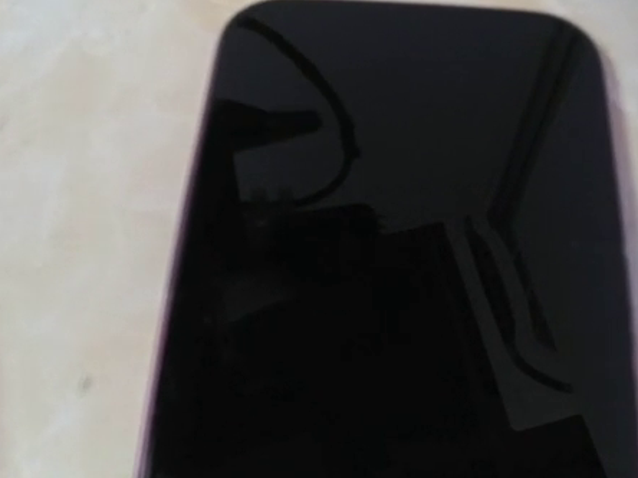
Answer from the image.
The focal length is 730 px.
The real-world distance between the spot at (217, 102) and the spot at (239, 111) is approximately 0.005 m.
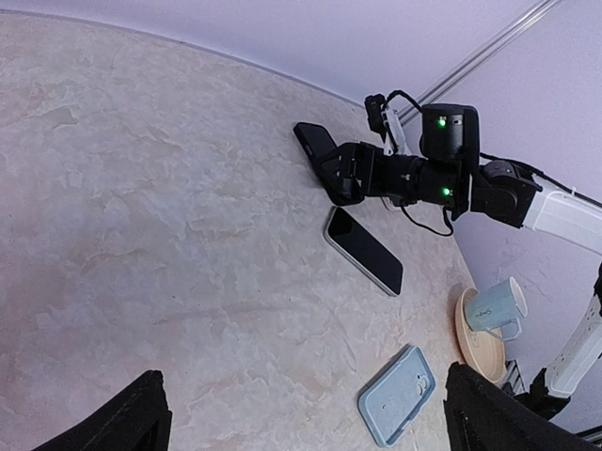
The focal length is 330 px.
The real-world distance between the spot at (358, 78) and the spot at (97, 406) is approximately 0.754 m.
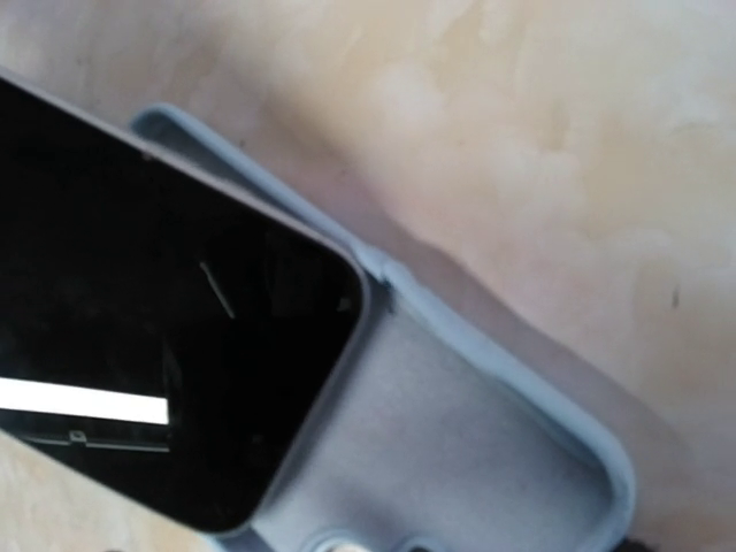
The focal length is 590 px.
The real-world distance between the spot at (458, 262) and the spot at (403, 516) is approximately 0.052 m.
